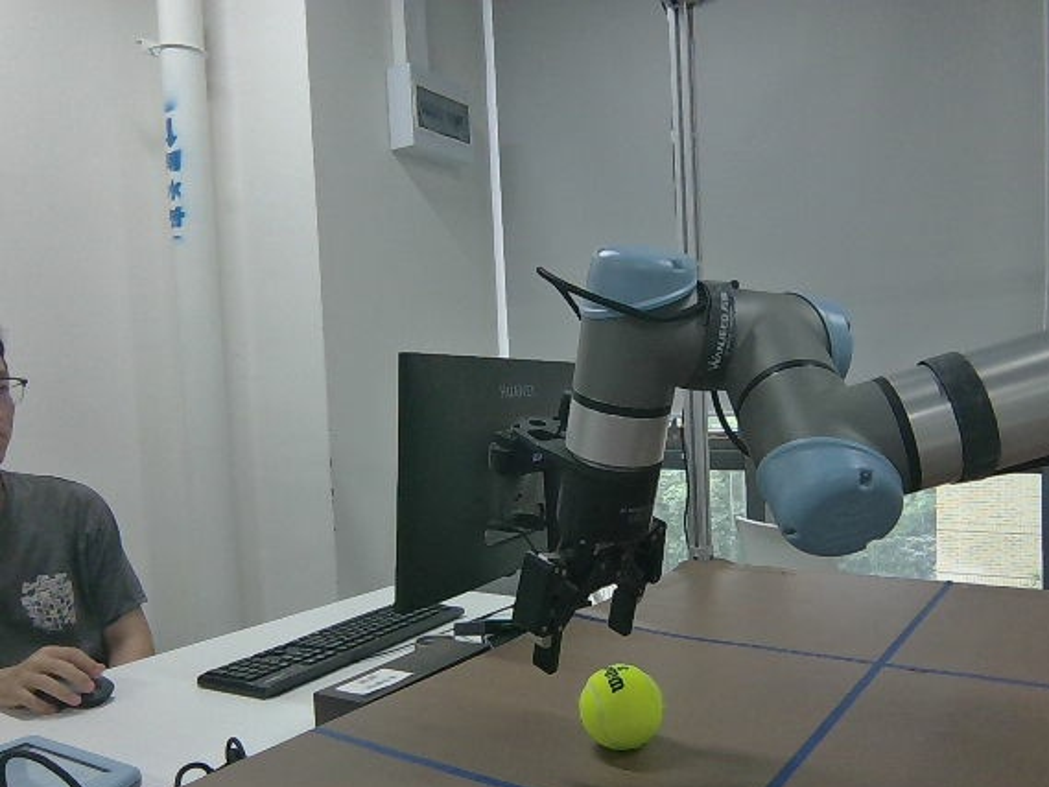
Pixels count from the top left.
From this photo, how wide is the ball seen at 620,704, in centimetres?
about 6.7 cm
